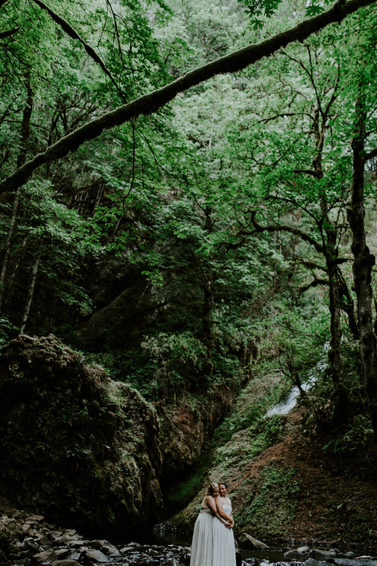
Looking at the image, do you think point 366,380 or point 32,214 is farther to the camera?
point 32,214

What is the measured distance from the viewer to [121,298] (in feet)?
57.1

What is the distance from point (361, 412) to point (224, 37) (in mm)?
24620

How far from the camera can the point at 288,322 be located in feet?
38.9

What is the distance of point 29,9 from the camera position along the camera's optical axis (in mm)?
8381

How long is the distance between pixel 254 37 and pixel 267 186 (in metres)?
6.83

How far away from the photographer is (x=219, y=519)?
19.1ft

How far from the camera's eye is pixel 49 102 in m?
14.6

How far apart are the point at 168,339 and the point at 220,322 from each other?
290 centimetres

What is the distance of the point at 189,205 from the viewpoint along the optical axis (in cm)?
1584

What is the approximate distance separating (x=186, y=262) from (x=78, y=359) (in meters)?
8.47

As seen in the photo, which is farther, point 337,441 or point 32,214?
point 32,214

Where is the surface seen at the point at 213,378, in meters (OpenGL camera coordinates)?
(1.09, -4.14, -15.67)

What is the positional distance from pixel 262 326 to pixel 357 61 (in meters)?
10.1

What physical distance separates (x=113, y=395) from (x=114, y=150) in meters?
13.1

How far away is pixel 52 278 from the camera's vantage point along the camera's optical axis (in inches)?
557

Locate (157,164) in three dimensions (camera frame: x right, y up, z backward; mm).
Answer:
(-423, 1622, -4909)

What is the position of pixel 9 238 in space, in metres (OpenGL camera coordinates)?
(-5.82, 1.46, -11.78)

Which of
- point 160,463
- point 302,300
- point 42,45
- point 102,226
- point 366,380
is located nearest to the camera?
point 102,226

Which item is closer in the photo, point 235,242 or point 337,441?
point 337,441

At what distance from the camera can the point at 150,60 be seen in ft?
17.8

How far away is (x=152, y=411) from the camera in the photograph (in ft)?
38.1

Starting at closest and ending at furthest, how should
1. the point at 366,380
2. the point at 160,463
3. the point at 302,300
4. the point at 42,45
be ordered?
the point at 366,380
the point at 42,45
the point at 160,463
the point at 302,300
